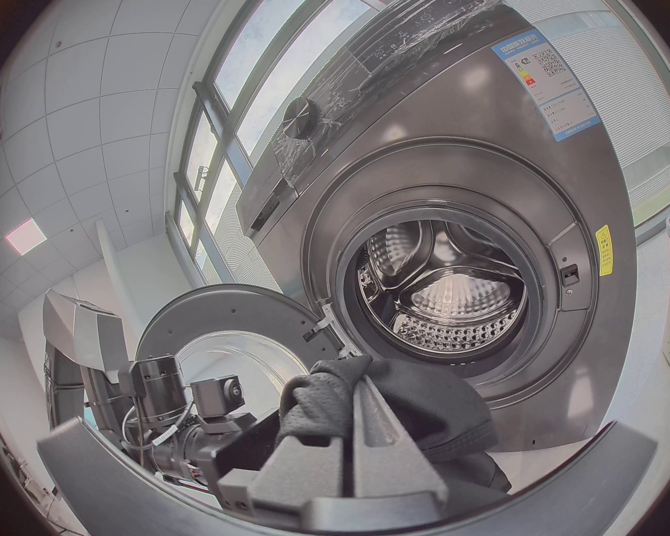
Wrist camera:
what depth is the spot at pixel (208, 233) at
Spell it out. Two hundred fifty centimetres
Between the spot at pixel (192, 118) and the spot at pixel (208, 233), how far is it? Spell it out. One hundred fifty-five centimetres
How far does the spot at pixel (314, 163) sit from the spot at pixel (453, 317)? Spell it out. Fifty-six centimetres
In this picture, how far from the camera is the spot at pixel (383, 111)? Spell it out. Seventeen centimetres
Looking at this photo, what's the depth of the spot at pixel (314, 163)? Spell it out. Twenty-five centimetres
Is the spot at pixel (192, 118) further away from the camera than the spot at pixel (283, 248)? Yes
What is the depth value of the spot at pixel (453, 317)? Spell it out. Fifty-two centimetres
